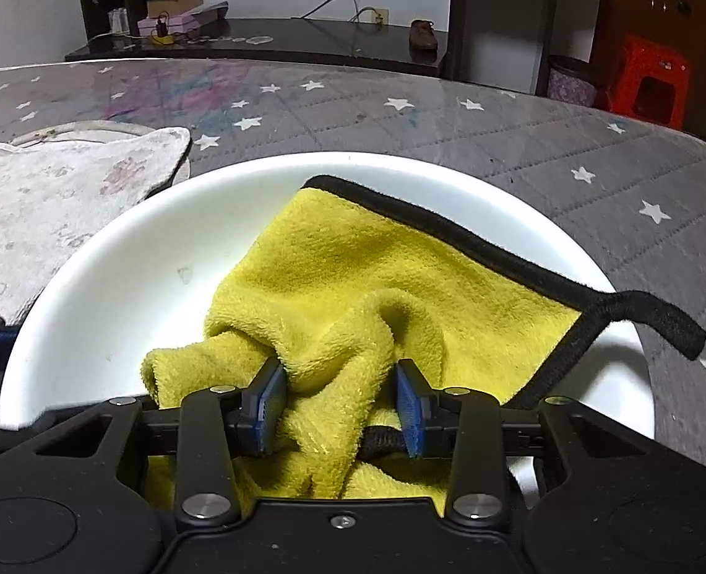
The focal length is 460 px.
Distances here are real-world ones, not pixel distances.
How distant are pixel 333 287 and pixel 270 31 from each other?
2.116m

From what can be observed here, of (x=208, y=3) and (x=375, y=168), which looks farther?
(x=208, y=3)

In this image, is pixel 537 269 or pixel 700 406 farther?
pixel 700 406

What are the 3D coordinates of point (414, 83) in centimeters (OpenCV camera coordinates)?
(6.1, -19.5, 41.3)

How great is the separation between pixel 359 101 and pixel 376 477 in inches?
13.07

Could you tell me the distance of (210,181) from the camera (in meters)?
0.210

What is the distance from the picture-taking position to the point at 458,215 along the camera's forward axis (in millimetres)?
204

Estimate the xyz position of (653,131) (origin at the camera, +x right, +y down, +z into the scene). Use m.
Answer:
(0.296, -0.147, 0.365)

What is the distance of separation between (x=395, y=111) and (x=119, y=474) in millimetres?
354

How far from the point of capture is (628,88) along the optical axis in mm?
1496

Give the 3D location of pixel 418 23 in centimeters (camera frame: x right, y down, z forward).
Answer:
(27.3, -106.5, 164.8)

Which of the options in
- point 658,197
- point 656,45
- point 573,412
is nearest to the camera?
point 573,412

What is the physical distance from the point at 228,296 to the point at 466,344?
8.3 cm

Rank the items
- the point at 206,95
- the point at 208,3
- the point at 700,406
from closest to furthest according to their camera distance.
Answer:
the point at 700,406 → the point at 206,95 → the point at 208,3

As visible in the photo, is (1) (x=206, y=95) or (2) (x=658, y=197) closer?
(2) (x=658, y=197)

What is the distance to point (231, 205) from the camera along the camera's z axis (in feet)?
0.701

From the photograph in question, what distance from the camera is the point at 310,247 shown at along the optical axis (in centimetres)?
16.6

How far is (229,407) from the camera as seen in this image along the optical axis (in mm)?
95

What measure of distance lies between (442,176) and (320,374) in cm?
12.0

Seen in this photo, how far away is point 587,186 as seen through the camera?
0.937ft

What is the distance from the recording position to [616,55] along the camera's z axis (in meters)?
1.574

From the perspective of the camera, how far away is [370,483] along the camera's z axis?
0.387ft

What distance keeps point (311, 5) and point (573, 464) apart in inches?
95.84
